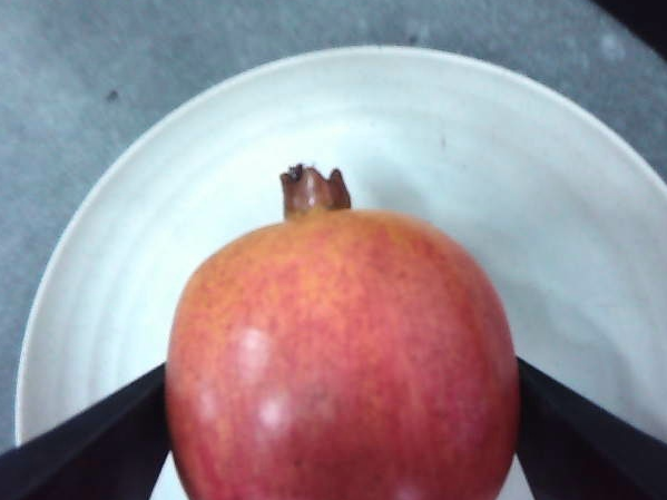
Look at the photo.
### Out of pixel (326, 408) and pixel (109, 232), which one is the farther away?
pixel (109, 232)

